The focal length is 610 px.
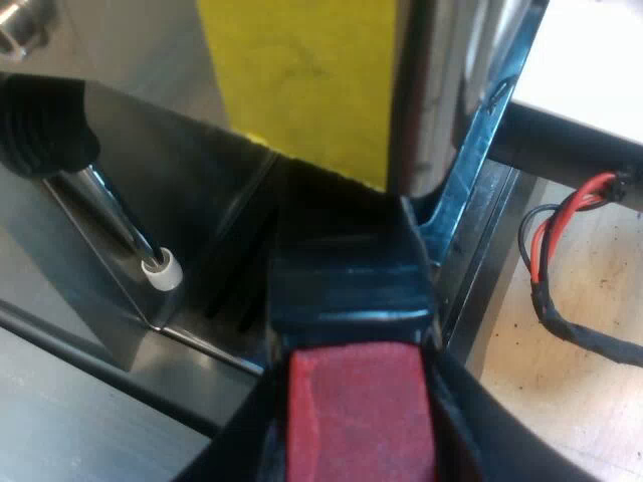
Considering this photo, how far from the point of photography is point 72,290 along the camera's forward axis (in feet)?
0.693

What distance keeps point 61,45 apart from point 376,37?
5.1 centimetres

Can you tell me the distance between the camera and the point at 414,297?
0.091 meters

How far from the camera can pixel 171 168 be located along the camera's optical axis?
9.14 inches

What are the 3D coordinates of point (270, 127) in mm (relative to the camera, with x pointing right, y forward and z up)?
(-8, 86, 18)

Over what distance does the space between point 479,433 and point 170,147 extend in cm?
17.6

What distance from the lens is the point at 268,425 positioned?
91 millimetres

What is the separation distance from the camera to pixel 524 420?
0.292 meters

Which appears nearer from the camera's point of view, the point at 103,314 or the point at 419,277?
the point at 419,277

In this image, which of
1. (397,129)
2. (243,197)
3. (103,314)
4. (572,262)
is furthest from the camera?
(572,262)

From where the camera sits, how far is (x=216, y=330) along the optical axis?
258mm

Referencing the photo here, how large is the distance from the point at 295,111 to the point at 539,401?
0.257 meters

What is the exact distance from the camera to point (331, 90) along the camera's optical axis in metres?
0.075

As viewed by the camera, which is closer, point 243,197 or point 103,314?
point 103,314

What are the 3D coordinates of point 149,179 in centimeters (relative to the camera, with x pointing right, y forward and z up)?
(-6.5, 22.0, 2.8)

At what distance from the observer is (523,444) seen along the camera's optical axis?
81 mm

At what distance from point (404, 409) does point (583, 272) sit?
28.0 cm

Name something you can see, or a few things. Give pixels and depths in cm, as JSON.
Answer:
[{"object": "handle", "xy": [347, 291], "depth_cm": 9.1}, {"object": "espresso machine", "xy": [301, 80], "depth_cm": 7.6}, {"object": "steam wand", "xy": [121, 226], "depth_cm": 20.9}]
